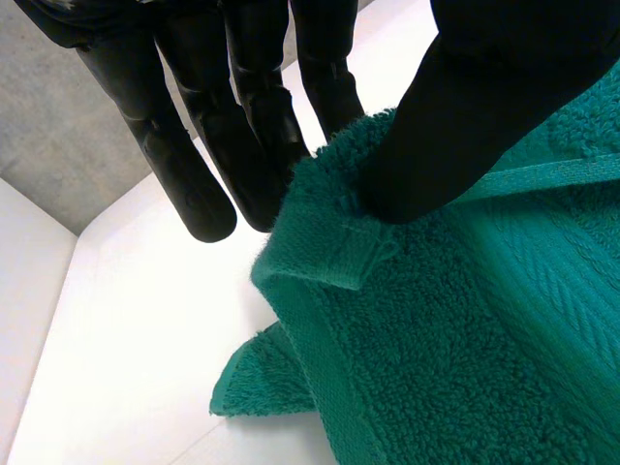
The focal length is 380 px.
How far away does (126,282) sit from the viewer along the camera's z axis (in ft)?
1.253

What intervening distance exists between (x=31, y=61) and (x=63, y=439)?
0.517 metres

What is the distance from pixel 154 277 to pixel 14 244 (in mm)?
263

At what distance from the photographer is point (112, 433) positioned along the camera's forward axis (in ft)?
0.757

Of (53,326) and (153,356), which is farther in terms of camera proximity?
(53,326)

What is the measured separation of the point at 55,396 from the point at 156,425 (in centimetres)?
14.9

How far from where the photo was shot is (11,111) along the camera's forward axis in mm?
542

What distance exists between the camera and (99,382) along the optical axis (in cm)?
27.9

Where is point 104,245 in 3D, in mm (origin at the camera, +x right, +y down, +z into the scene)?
(-279, 13, 510)

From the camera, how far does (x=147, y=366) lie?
0.259m

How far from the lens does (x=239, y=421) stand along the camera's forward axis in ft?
0.603

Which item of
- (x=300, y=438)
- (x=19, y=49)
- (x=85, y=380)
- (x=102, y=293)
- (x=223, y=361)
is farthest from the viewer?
(x=19, y=49)

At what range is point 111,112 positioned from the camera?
0.588 metres

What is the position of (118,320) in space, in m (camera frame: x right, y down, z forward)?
(-0.169, 0.074, 0.333)

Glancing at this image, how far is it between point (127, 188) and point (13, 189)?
15.6cm

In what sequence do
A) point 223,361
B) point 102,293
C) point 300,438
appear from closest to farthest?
1. point 300,438
2. point 223,361
3. point 102,293

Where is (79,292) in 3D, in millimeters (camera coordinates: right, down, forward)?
(-270, 66, 442)

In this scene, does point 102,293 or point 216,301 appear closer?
point 216,301

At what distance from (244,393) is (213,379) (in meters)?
0.043

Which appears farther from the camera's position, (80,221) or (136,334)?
(80,221)

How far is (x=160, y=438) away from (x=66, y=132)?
0.544 meters

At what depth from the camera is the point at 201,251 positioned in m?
0.338

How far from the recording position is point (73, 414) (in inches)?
10.65
